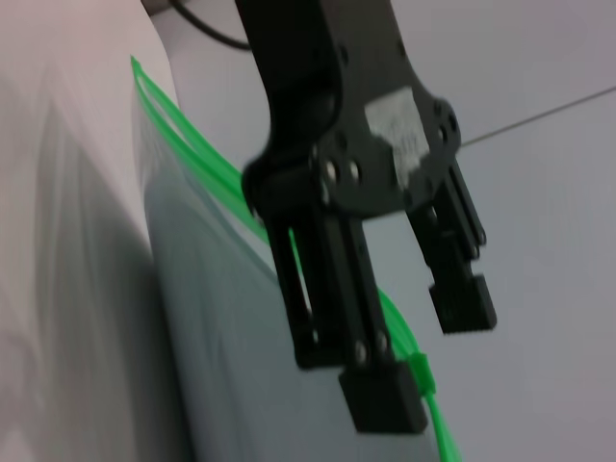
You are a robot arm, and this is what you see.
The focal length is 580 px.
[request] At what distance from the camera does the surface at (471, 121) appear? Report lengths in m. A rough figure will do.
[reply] About 0.54m.
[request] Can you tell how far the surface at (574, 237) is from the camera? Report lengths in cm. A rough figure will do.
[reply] About 47cm.
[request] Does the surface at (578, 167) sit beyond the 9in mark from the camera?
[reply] Yes.
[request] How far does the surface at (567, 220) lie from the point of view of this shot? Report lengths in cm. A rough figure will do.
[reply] About 47cm.
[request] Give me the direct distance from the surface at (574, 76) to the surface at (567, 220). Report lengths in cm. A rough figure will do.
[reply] About 16cm.
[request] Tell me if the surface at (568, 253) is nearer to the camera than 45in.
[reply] Yes.
